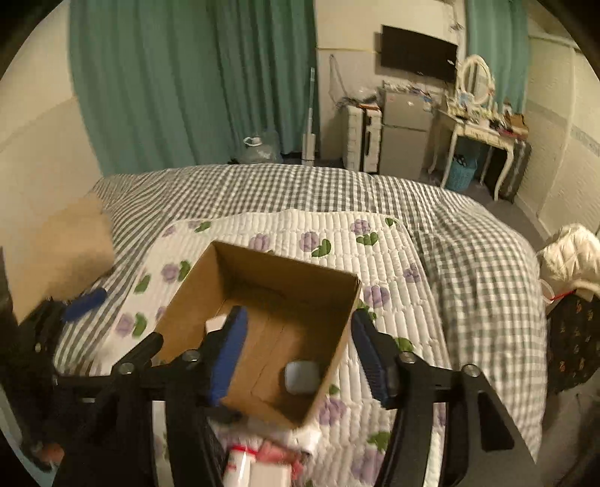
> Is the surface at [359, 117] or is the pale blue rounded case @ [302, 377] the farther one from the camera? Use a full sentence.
Between the surface at [359, 117] and the pale blue rounded case @ [302, 377], the one lying at greater depth is the surface at [359, 117].
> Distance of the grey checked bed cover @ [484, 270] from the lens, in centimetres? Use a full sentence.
Looking through the camera, the grey checked bed cover @ [484, 270] is about 26.2cm away.
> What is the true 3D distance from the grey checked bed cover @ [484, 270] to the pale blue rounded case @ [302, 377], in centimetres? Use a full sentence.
Going straight from the grey checked bed cover @ [484, 270] to the pale blue rounded case @ [302, 377] covers 30.9cm.
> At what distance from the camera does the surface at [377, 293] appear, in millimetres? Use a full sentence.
From where the picture was taken, the surface at [377, 293] is about 355mm away.
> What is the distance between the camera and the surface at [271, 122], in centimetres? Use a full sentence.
The estimated depth of the surface at [271, 122] from the camera is 207.1cm.
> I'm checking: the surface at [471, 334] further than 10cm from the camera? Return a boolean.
true
